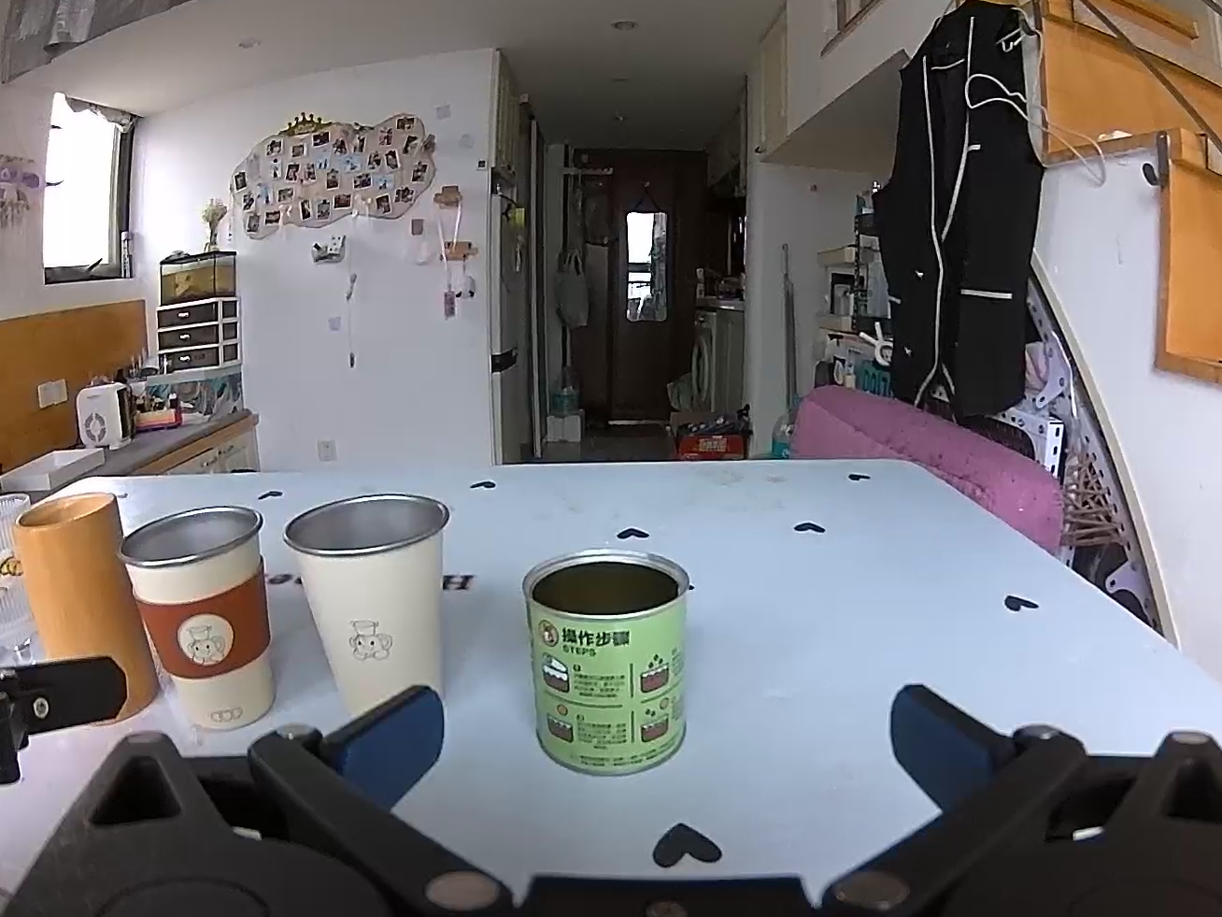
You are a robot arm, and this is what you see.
**Question:** The green can at column 609, row 661 width in mm?
**Answer:** 68 mm

**Question:** Compute the real length of the green can at column 609, row 661. In mm, please.
**Answer:** 107 mm

**Question:** How far is the pink chair at column 930, row 455 from the table at column 845, row 581 in mm?
**Answer:** 460 mm

**Question:** Find the depth of the pink chair at column 930, row 455. In mm, please.
**Answer:** 904 mm

